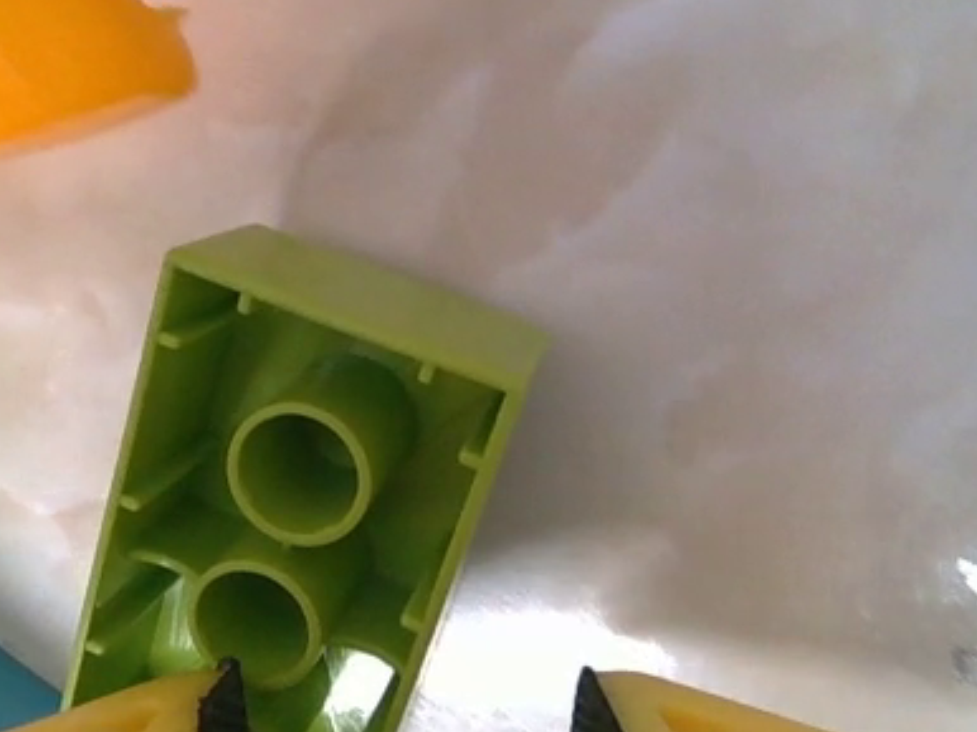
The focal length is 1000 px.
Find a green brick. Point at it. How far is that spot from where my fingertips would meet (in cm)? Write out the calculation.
Where the fingertips would meet: at (412, 719), depth ≈ 9.3 cm
Green brick: at (330, 401), depth ≈ 8.4 cm
Ahead = object depth - fingertip depth = 8.4 - 9.3 = -0.9 cm
Right of the fingertips ≈ -0.7 cm
Down from the fingertips ≈ -3.0 cm
Distance = √(ahead² + right² + down²) = √((-0.9)² + (-0.7)² + (-3.0)²) = 3.2 cm
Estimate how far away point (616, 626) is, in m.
0.106
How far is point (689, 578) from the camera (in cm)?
10.2
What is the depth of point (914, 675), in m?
0.099
